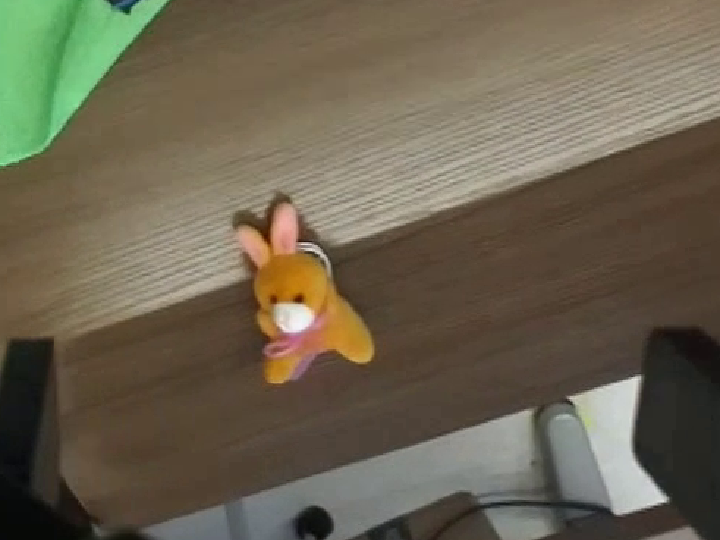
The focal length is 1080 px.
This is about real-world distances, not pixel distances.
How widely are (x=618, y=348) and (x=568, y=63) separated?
189 millimetres

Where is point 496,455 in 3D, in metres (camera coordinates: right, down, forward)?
(0.189, 0.267, 1.611)

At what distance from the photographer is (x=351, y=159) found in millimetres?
513

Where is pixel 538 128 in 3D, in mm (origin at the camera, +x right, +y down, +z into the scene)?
(81, -67, 526)

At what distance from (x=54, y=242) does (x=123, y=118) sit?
0.076m

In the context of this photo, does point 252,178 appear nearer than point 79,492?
Yes

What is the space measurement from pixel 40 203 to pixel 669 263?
32.7 cm

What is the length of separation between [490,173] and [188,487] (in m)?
0.261

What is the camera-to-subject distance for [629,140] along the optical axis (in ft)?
1.774

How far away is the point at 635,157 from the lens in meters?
0.549

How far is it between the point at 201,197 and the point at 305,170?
5.1 centimetres

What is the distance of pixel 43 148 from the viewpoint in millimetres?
462

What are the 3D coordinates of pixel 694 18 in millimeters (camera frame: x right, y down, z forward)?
(144, -111, 506)

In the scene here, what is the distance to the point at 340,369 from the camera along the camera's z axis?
1.962ft

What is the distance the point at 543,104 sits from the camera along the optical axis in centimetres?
51.8

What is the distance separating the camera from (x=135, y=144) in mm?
482

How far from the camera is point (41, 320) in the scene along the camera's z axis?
0.532m

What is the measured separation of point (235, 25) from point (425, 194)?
134mm

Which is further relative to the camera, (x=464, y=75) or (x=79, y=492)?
(x=79, y=492)

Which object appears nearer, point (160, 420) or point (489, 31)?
point (489, 31)

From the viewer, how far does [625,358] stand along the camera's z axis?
0.635m
